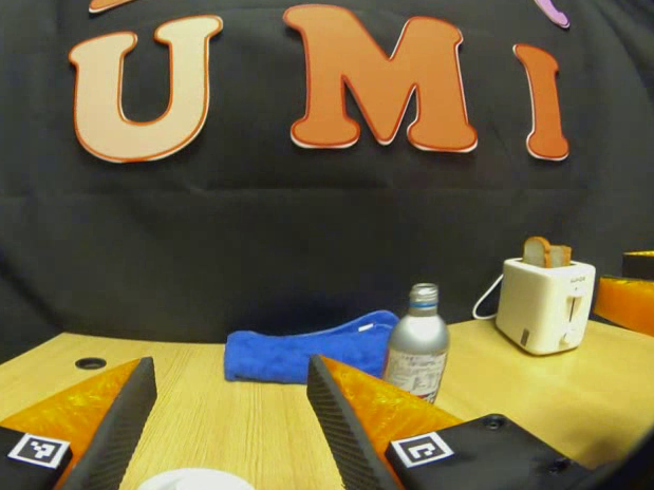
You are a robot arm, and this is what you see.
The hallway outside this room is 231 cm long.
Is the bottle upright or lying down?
Upright

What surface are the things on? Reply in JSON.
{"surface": "light wooden table"}

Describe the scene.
A gripper with black and orange fingers reaches over a light wooden table holding a silver bottle, a blue cloth and a white toaster with bread in it. Behind the table hangs a black cloth with large letters on it, including U, M and I.

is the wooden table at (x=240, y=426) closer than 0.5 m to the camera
Yes

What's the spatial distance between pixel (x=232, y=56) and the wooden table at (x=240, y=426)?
0.659 m

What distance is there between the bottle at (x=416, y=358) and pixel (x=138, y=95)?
0.638 m

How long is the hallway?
231 cm

